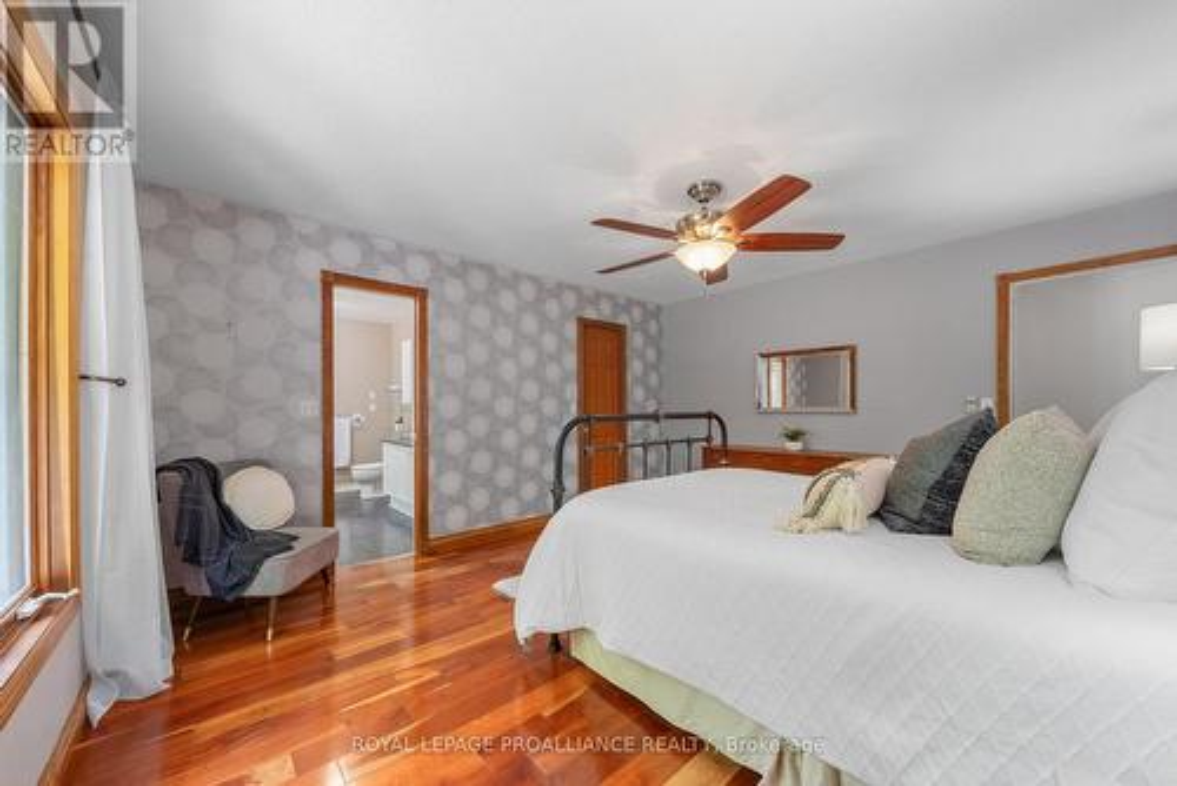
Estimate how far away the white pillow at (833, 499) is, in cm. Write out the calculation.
Opposite edges: (785, 529), (894, 458)
Physical span ~ 40.6 cm
Span in pixels = sqrt((894 - 785)**2 + (529 - 458)**2) = 130 px
Focal length ~ 470 px
Distance = focal length * physical span / span in pixels = 470 * 40.6 / 130 = 146.8 cm
